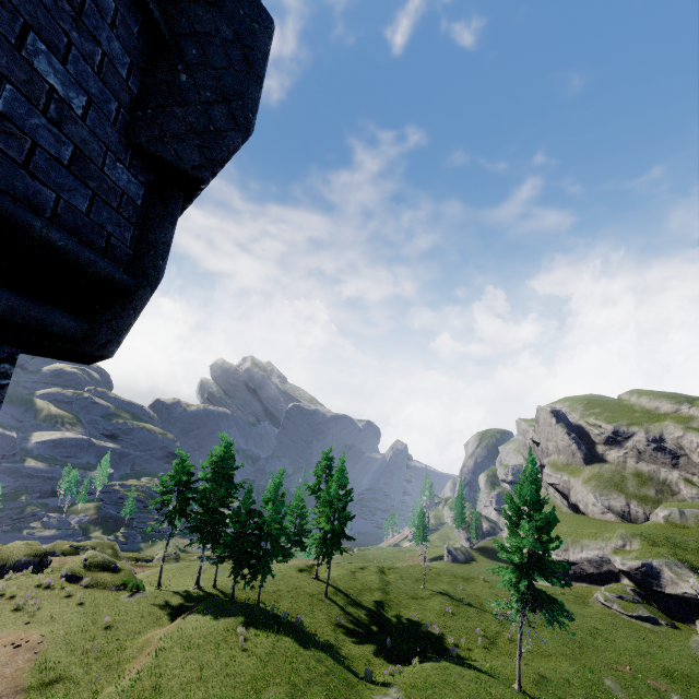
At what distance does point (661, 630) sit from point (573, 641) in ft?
40.2

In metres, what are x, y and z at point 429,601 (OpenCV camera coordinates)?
(8.34, 26.16, 36.31)

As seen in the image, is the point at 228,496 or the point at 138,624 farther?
the point at 228,496

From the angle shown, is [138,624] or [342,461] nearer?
[138,624]

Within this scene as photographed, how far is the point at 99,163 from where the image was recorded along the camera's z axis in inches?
80.6

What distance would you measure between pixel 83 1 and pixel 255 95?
122cm

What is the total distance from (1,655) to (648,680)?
45.4 metres

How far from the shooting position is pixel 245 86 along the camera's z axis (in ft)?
9.18

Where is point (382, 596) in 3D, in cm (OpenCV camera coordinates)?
(341, 2530, 3575)

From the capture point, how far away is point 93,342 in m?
2.21

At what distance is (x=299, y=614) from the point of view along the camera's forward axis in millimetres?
30641

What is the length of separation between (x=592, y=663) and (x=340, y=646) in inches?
821

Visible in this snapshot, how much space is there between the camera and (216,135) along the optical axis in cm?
261

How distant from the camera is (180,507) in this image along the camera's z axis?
1292 inches

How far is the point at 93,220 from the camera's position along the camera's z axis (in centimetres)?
205

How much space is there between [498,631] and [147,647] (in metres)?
29.0

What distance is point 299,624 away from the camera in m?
25.5

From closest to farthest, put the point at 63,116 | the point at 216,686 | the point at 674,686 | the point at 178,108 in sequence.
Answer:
the point at 63,116
the point at 178,108
the point at 216,686
the point at 674,686

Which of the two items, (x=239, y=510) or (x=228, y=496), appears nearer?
(x=239, y=510)

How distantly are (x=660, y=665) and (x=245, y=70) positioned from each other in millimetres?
47720

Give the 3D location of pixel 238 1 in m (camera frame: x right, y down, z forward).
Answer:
(-0.89, -2.81, 2.82)

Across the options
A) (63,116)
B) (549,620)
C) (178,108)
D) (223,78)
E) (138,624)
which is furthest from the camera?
(138,624)

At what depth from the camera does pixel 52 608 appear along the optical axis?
26.3 meters
